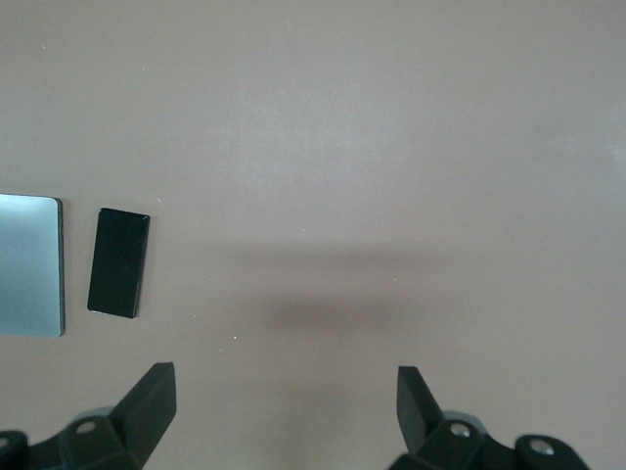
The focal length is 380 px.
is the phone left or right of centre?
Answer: left
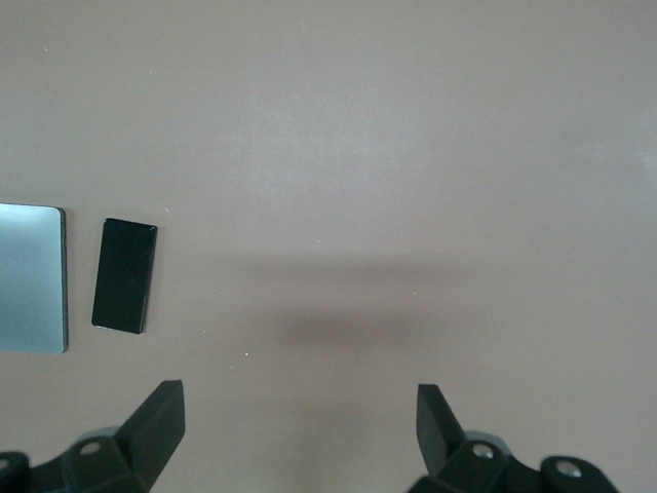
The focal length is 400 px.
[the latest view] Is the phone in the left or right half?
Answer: left
